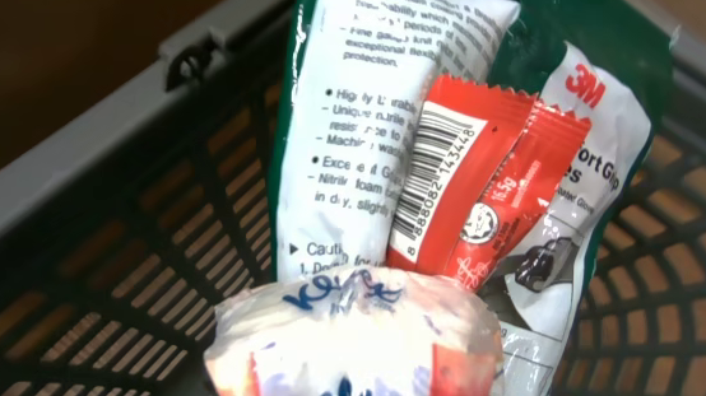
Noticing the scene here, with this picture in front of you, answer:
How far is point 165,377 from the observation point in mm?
297

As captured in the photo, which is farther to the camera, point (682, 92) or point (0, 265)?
point (682, 92)

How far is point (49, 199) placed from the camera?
131 millimetres

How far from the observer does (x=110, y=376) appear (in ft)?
0.784

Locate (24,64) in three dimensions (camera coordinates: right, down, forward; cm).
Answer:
(-18.5, -7.5, 23.3)

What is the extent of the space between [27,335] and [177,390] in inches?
6.30

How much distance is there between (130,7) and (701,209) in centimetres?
35.0

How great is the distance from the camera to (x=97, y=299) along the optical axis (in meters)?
0.187

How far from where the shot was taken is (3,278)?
13.7 cm

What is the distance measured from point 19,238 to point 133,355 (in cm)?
14.3

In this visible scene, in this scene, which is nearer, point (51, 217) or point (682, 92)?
point (51, 217)

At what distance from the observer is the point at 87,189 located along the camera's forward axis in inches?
5.55

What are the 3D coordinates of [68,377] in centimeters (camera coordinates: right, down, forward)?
(-14.2, 9.0, 20.8)

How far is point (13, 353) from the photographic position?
0.167 metres

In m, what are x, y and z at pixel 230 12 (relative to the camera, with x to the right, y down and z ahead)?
(-0.045, -0.068, 0.150)

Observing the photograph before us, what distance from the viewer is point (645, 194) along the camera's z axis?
0.720ft

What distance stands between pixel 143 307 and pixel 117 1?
18.4cm

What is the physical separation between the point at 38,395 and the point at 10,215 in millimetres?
123

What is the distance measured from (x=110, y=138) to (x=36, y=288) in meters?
0.065

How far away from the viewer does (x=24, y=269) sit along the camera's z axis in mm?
141
